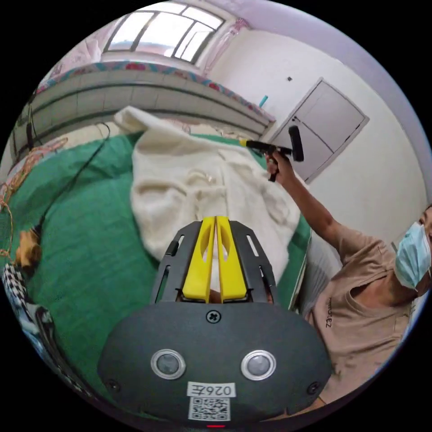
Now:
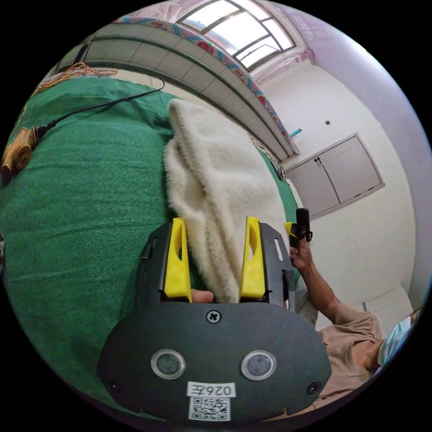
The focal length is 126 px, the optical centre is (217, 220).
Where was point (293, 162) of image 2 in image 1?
[273, 131]
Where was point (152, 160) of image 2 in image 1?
[122, 212]
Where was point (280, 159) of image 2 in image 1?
[259, 134]
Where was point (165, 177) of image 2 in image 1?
[135, 223]
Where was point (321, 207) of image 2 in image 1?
[317, 163]
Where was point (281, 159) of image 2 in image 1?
[261, 133]
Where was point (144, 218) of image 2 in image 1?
[131, 259]
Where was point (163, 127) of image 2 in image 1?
[123, 173]
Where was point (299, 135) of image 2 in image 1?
[267, 102]
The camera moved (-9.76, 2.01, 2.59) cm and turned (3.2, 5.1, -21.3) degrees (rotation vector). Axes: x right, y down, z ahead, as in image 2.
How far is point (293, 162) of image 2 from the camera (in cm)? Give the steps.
Match in image 1: (273, 131)
Lens distortion: too large to triangulate
Depth by eye ≈ 234.1 cm
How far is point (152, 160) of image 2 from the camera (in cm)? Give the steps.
Match in image 1: (122, 212)
Lens distortion: too large to triangulate
Depth by eye ≈ 19.2 cm
